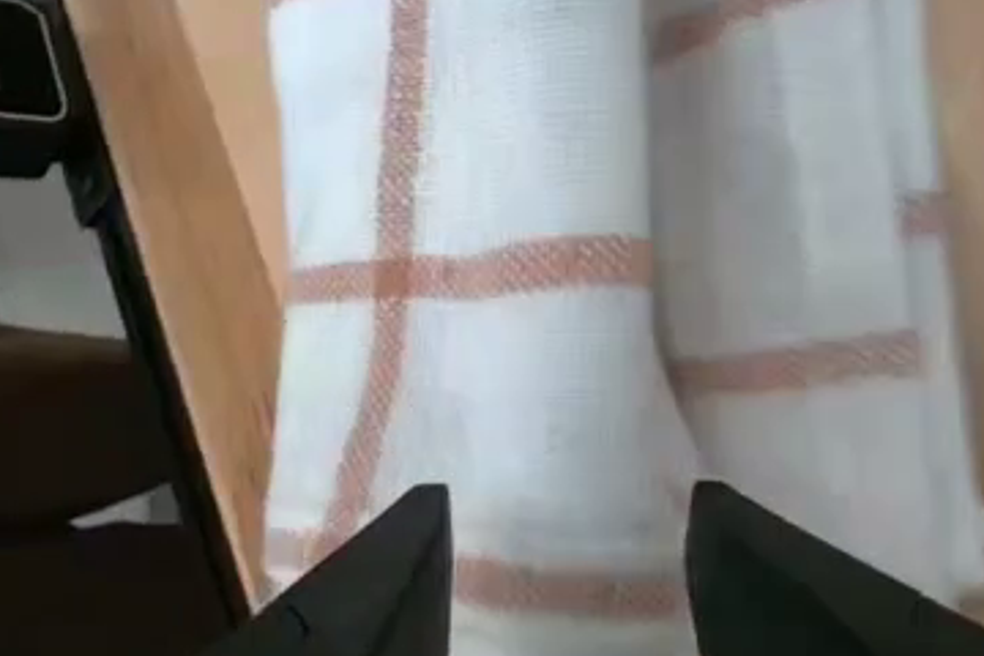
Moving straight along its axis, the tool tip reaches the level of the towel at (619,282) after 31 mm.
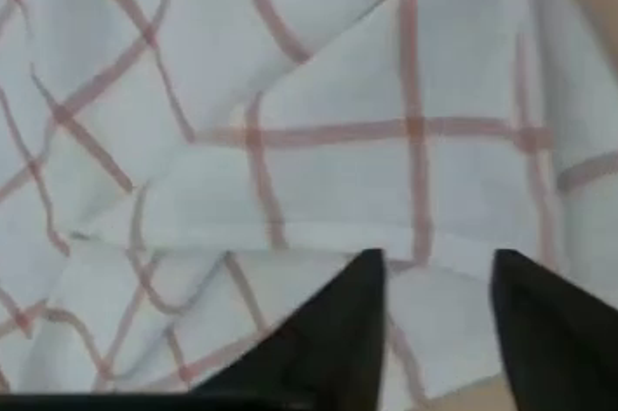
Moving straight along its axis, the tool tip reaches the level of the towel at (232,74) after 131 mm.
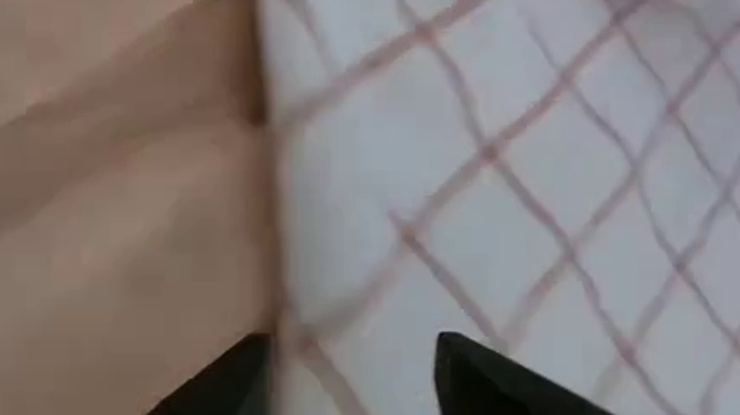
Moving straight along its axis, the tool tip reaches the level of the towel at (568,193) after 141 mm.
